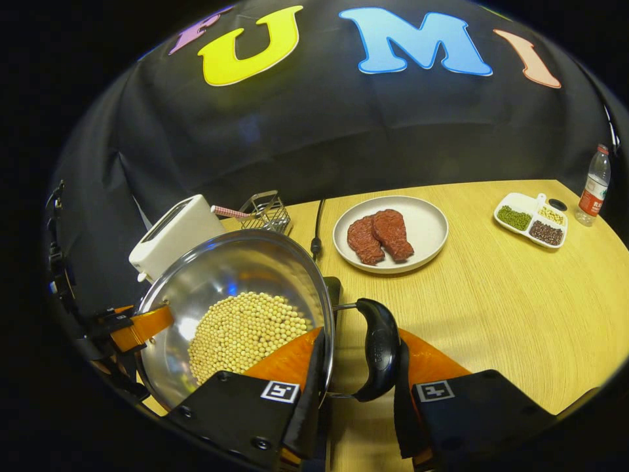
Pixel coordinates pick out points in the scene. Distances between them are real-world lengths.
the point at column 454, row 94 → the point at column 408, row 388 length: 60 centimetres
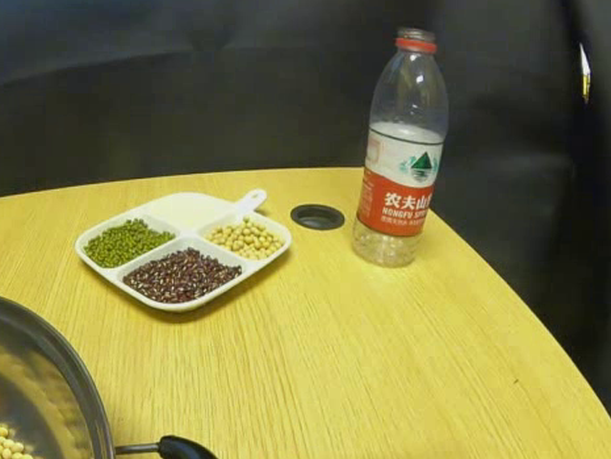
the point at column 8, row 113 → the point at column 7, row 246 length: 24 centimetres
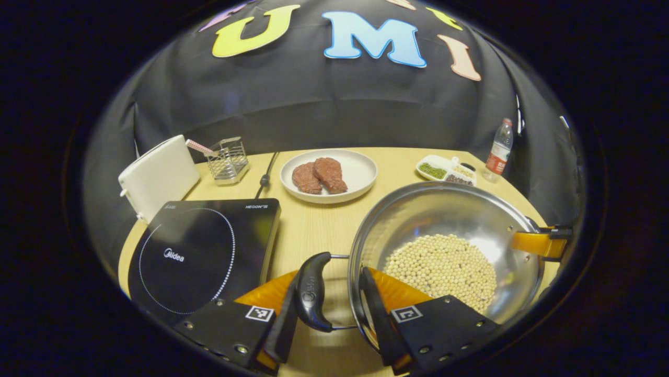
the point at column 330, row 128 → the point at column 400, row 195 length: 42 centimetres
